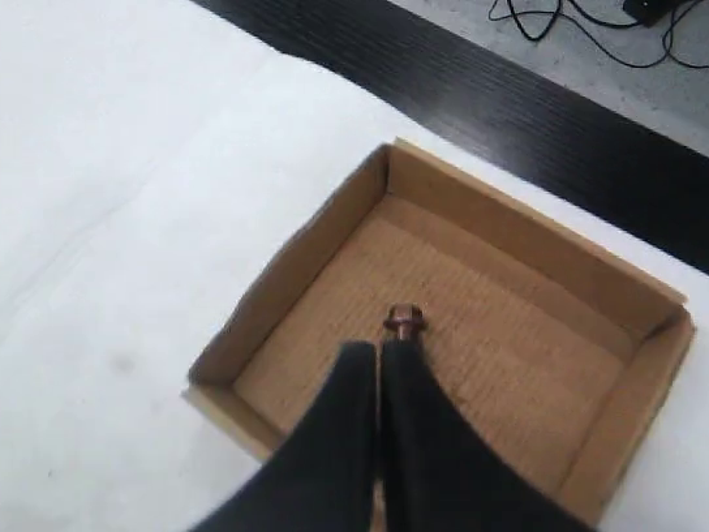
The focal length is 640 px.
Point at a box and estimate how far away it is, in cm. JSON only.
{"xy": [312, 253], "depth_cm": 30.4}
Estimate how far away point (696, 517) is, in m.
0.275
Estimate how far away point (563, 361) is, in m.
0.300
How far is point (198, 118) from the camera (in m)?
0.363
